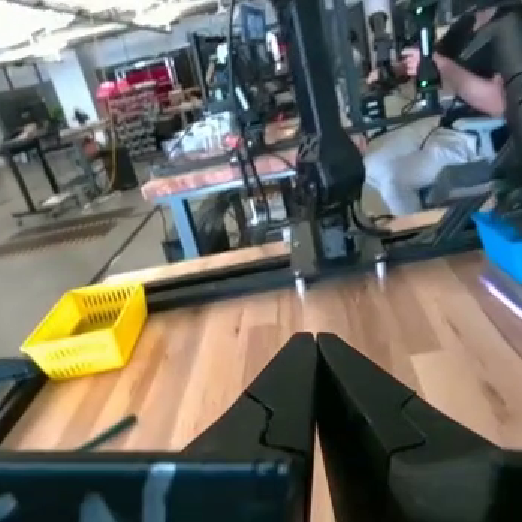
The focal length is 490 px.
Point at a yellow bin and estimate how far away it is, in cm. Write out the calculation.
Position in the image: (80, 344)
Endpoints: (24, 343), (145, 319)
Size in the image = √((145 − 24)² + (343 − 319)²) = 123 px
Real size ≈ 14.2 cm
Depth = focal length × real size / size in the image = 490 × 14.2 / 123 = 56.6 cm
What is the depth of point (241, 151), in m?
1.684
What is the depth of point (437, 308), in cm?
52.6
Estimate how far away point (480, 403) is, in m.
0.384
